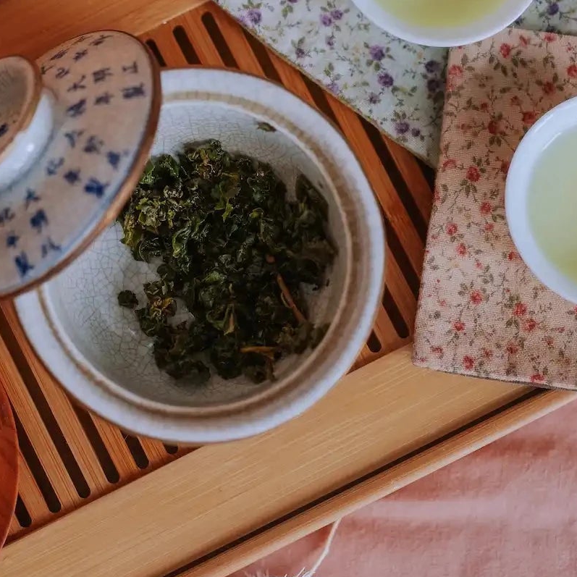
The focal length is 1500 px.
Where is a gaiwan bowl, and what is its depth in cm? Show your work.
Position in the image: (110, 270)
Edge pixels: (110, 421), (329, 124)
Size in pixels = sqrt((329 - 110)^2 + (421 - 124)^2) = 369 px
Real size: about 10.8 cm
Distance from the camera = focal length * real size / size in pixels = 1500 * 10.8 / 369 = 43.9 cm
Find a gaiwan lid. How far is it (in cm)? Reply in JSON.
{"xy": [39, 161], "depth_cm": 40.5}
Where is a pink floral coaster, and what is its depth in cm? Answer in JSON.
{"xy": [562, 332], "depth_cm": 46.3}
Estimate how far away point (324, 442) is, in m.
0.466
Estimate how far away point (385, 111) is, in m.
0.472
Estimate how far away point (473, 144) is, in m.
0.465
